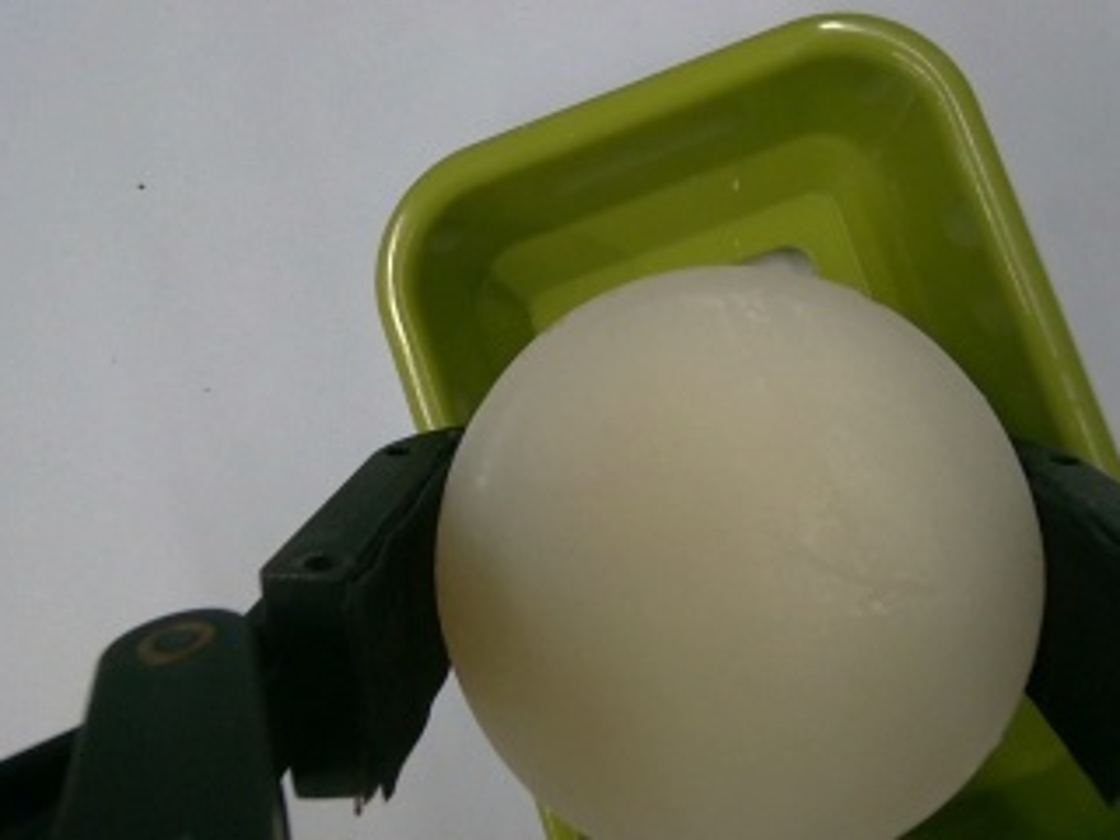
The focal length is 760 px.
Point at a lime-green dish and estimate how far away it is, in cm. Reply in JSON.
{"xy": [796, 148], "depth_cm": 12.5}
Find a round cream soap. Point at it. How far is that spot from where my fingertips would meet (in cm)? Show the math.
Where the fingertips would meet: at (702, 463), depth ≈ 11.2 cm
Round cream soap: at (740, 537), depth ≈ 7.2 cm
Ahead = object depth − fingertip depth = 7.2 − 11.2 = -4.0 cm
Right of the fingertips ≈ 0.0 cm
Down from the fingertips ≈ 0.5 cm
Total distance = √(ahead² + right² + down²) = √((-4.0)² + 0.0² + 0.5²) = 4.0 cm
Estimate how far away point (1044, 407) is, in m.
0.105
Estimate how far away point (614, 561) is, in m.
0.074
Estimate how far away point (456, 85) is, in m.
0.152
